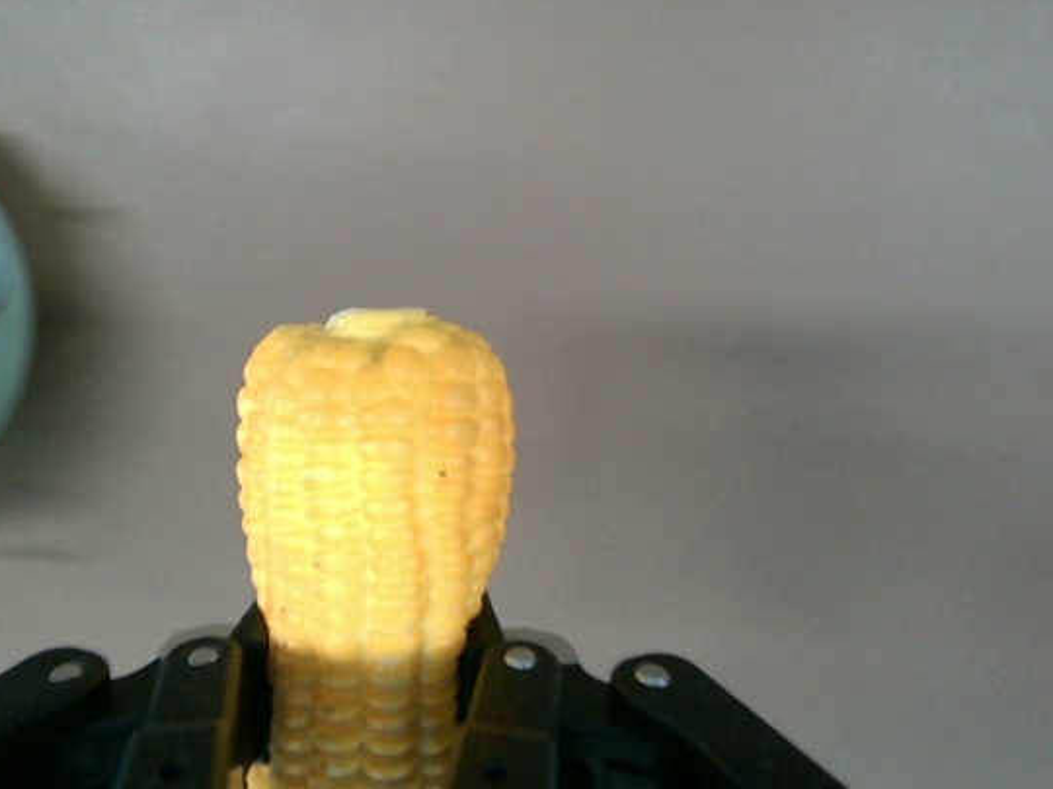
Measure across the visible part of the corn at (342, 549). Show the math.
Actual span ≈ 4.2 cm
Edges: (248, 549), (498, 549)
Span in the image = 498 - 248 = 250 px
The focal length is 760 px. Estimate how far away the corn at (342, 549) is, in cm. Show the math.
Depth = focal length × actual span / span in the image = 760 × 4.2 / 250 = 12.8 cm
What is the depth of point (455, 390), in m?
0.12
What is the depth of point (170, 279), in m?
0.44
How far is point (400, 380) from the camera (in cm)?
12.0
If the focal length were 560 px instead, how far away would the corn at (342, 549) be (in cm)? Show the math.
Depth = focal length × actual span / span in the image = 560 × 4.2 / 250 = 9.4 cm
